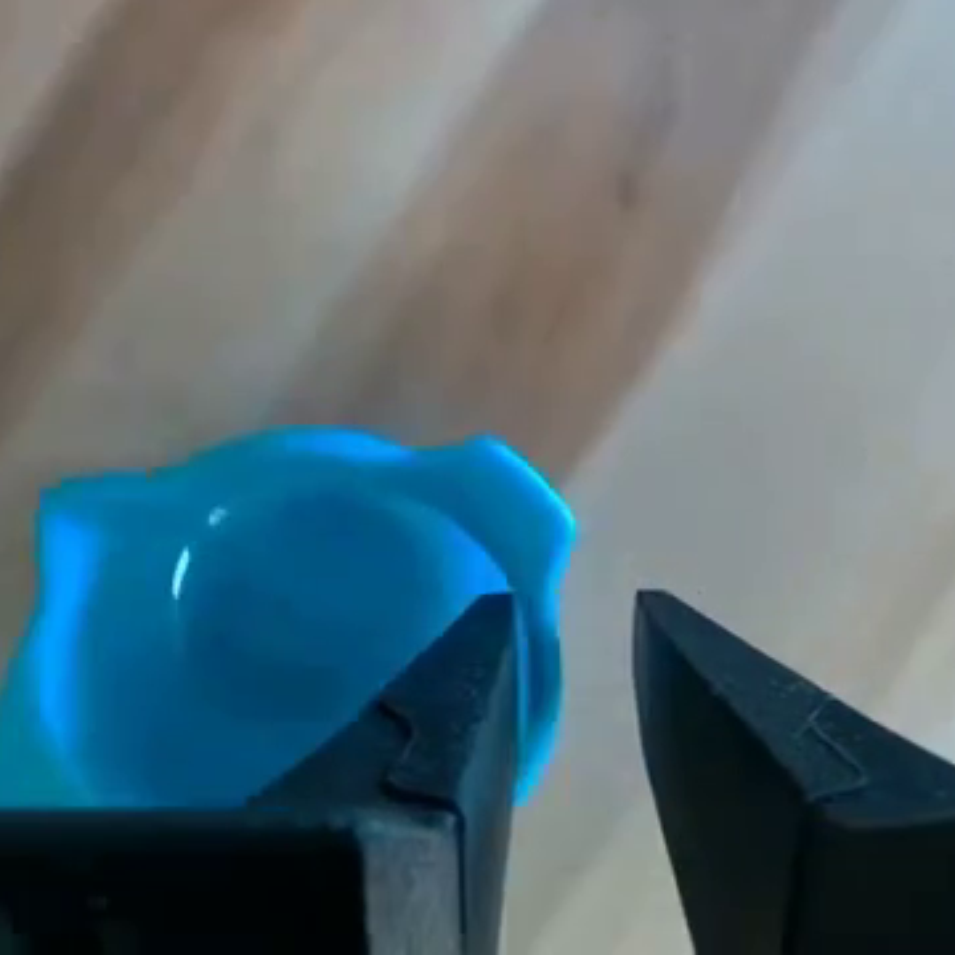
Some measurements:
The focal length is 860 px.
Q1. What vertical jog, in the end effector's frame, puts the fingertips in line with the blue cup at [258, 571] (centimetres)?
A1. Up: 0.1 cm.

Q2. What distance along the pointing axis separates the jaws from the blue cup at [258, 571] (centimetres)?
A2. 1.3 cm.

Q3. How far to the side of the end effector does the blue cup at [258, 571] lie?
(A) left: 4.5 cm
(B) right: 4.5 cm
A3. A

